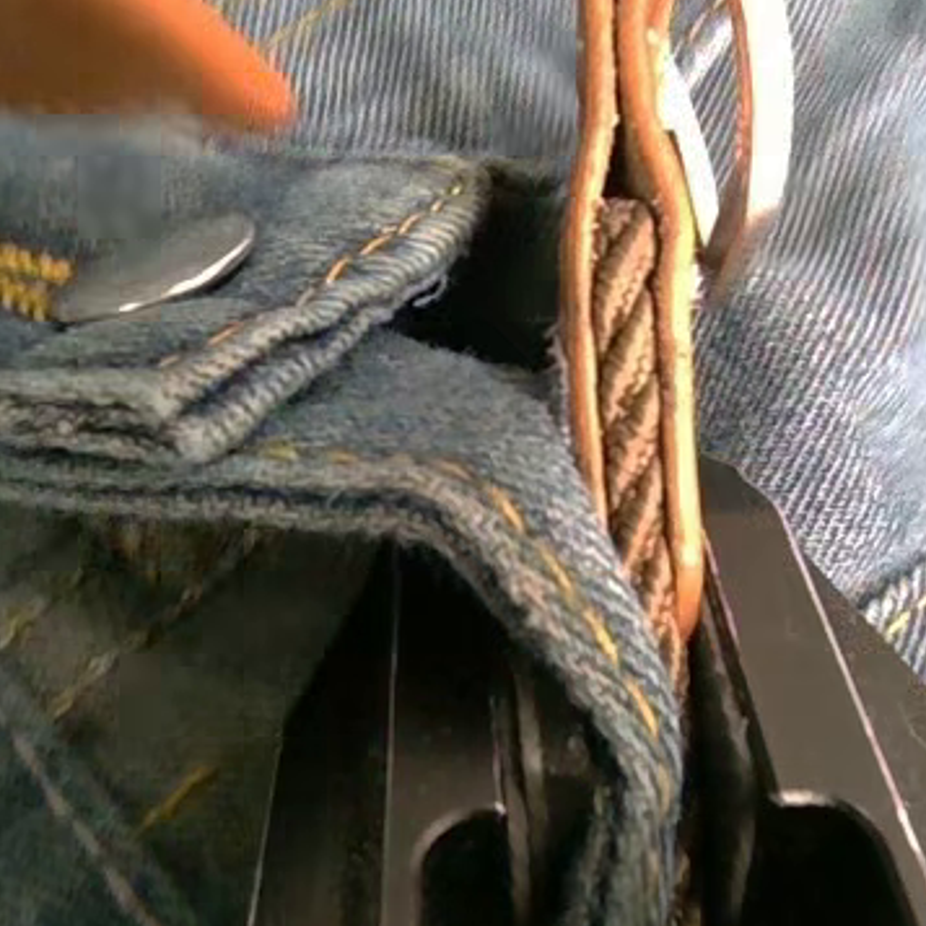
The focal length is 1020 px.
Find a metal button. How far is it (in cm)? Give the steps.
Pixel: (156, 265)
Endpoints: (49, 303), (256, 234)
Size in the image = √((256 − 49)² + (303 − 234)²) = 218 px
Physical size ≈ 1.8 cm
Depth = focal length × physical size ÷ size in the image = 1020 × 1.8 ÷ 218 = 8.4 cm
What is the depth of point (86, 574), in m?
0.090
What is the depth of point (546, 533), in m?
0.061
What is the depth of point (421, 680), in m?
0.062
